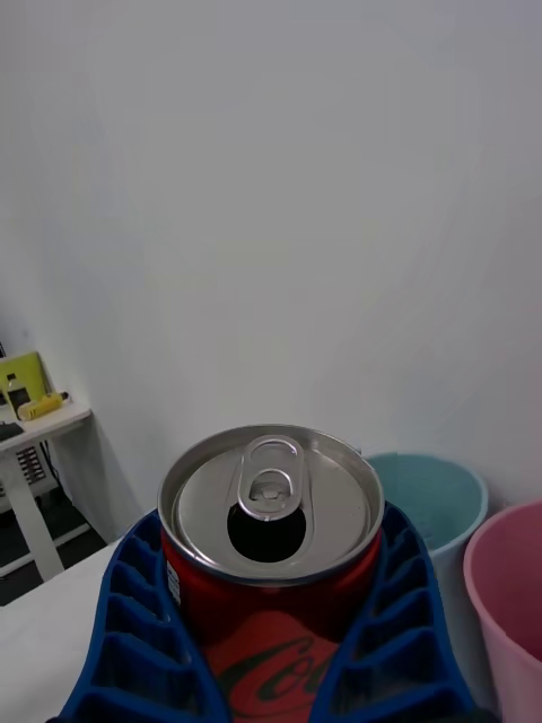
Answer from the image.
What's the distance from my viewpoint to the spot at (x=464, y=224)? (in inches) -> The spot at (x=464, y=224) is at a depth of 13.1 inches.
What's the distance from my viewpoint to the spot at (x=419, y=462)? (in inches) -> The spot at (x=419, y=462) is at a depth of 16.7 inches.
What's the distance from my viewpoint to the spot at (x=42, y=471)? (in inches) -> The spot at (x=42, y=471) is at a depth of 127.9 inches.
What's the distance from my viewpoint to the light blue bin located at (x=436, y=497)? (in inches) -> The light blue bin located at (x=436, y=497) is at a depth of 16.6 inches.
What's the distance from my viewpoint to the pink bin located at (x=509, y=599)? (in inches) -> The pink bin located at (x=509, y=599) is at a depth of 12.4 inches.
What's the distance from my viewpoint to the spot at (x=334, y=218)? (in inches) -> The spot at (x=334, y=218) is at a depth of 16.9 inches.
